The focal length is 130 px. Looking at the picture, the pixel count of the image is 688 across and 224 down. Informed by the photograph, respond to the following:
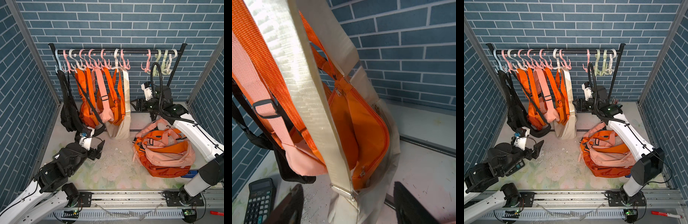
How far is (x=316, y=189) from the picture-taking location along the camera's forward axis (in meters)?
0.44

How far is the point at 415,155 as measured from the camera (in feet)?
1.27

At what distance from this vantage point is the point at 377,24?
35.1 cm

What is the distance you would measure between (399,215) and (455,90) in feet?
1.45

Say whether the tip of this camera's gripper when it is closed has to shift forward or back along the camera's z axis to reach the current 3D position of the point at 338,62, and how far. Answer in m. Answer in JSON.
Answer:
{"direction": "forward", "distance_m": 0.074}

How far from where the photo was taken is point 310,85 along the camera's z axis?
0.09 metres

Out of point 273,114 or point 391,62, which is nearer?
point 273,114

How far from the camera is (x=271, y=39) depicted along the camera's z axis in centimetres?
8.3

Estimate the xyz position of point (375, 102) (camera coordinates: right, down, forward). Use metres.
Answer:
(0.081, -0.022, 0.319)

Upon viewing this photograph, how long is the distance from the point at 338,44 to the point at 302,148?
0.17 m

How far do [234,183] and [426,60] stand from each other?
912 mm

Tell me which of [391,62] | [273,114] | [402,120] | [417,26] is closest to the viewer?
[273,114]

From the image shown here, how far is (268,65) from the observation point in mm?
150

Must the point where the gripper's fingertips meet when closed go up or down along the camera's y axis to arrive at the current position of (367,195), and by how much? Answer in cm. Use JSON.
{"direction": "down", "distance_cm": 7.2}

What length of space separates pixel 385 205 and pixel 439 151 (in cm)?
21.5

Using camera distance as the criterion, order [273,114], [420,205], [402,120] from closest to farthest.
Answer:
[420,205]
[273,114]
[402,120]

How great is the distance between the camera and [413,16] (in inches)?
11.72

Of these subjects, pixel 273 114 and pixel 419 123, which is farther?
pixel 419 123

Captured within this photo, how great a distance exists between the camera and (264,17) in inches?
3.06

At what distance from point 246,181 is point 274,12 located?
2.684 feet

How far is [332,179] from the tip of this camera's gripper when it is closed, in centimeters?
7.4

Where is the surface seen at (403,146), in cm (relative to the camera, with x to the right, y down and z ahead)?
(19.7, 10.8, 41.3)

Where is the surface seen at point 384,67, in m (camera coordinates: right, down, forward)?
(0.143, -0.144, 0.446)

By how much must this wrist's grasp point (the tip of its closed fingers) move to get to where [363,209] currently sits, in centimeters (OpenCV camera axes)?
(2.8, 8.3, 9.1)

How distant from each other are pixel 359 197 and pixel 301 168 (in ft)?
0.40

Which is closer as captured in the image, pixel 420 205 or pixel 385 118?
pixel 420 205

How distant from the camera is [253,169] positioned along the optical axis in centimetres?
64.8
